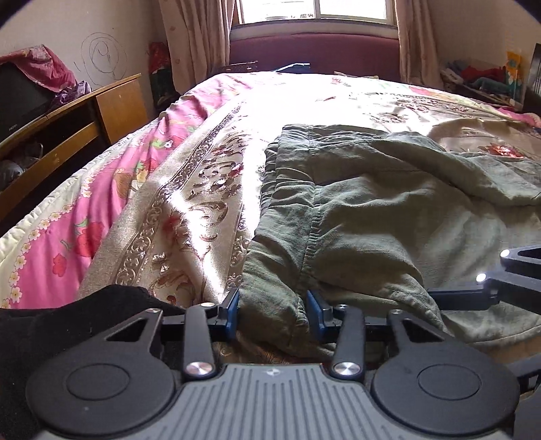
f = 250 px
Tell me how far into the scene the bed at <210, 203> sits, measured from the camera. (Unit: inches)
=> I'd estimate 10 inches.
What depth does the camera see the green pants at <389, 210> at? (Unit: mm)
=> Around 185 millimetres.
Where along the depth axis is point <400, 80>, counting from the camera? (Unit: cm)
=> About 157 centimetres from the camera.
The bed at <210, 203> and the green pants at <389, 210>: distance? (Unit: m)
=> 0.17 metres
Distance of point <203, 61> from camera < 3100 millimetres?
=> Yes
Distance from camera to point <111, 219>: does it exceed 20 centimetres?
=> Yes
